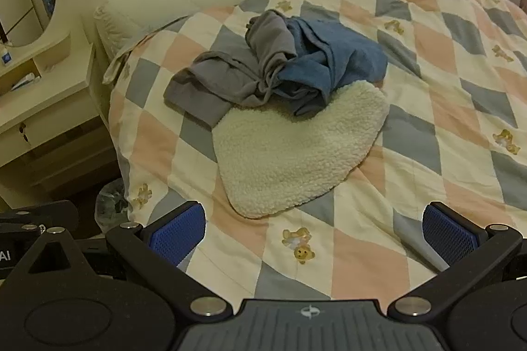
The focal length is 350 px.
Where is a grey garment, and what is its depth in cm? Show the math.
Position in the image: (239, 73)
Endpoints: (192, 115), (286, 26)
Size in pixels = √((286 − 192)² + (115 − 26)²) = 129 px
Physical size ≈ 28.9 cm
Depth = focal length × physical size / size in pixels = 350 × 28.9 / 129 = 78.4 cm
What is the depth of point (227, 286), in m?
0.512
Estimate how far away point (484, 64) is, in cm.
89.6
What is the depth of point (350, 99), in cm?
68.1
